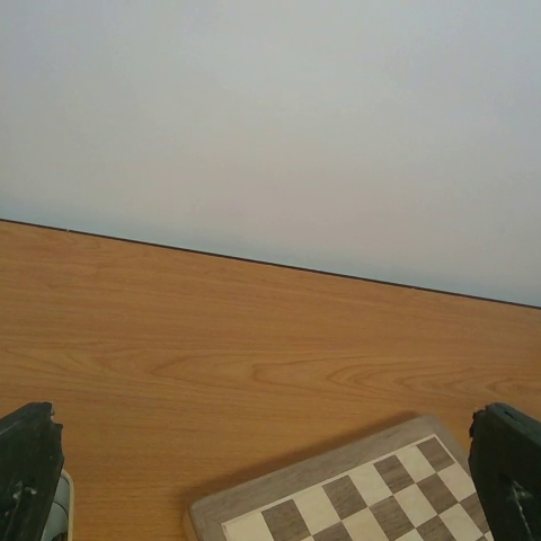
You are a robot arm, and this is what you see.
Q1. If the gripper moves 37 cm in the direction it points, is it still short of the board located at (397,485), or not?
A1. no

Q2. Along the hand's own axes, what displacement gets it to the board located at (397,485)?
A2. 0.12 m right, then 0.27 m down, then 0.21 m forward

